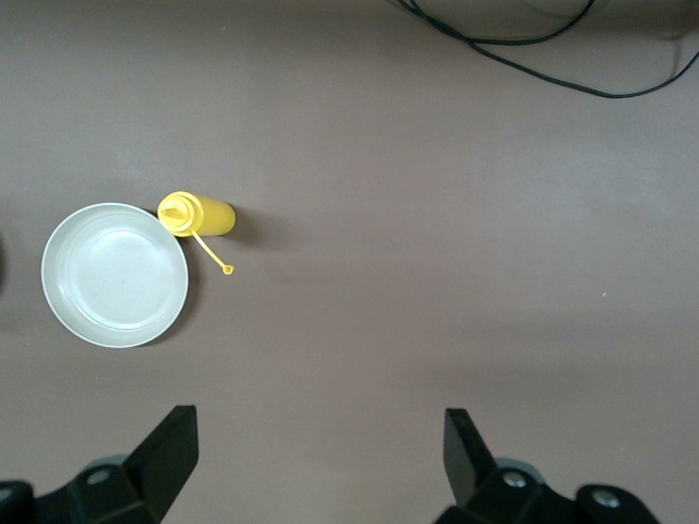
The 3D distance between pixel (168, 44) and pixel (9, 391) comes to 54 cm.
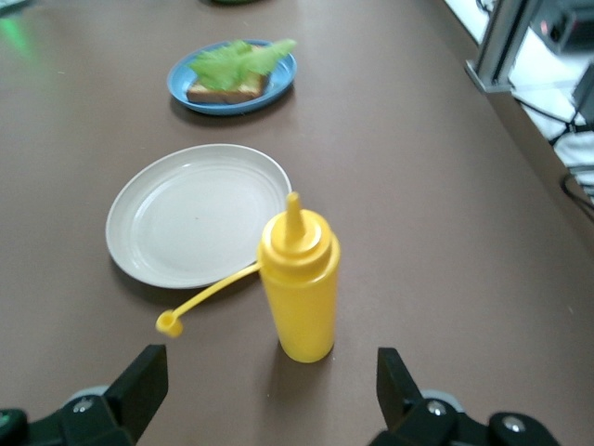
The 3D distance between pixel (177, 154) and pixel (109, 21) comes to 55 cm.
